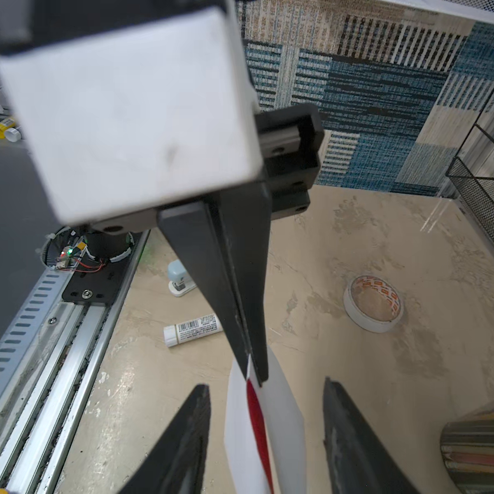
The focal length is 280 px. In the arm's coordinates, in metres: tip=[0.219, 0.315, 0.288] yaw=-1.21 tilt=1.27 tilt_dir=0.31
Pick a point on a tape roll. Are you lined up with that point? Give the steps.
Tape roll: pixel (366, 282)
Where the gripper would land if it went straight down: (254, 424)
Gap right in the picture ≈ 0.217 m
Gap up in the picture ≈ 0.267 m
Picture right, in the arm's axes = (cos(yaw), sin(yaw)) = (cos(-1.21), sin(-1.21)) = (0.353, -0.936)
Picture up, in the arm's axes = (-sin(yaw), cos(yaw)) = (0.936, 0.353)
Move = gap right × picture right + gap up × picture up = 0.217 × (0.353, -0.936) + 0.267 × (0.936, 0.353) = (0.327, -0.109) m
Goal = tip + move = (0.219, 0.315) + (0.327, -0.109) = (0.546, 0.206) m
Length of the move = √(0.327² + (-0.109)²) = 0.345 m
Lined up (within 0.02 m)? 0.345 ≥ 0.02, so no
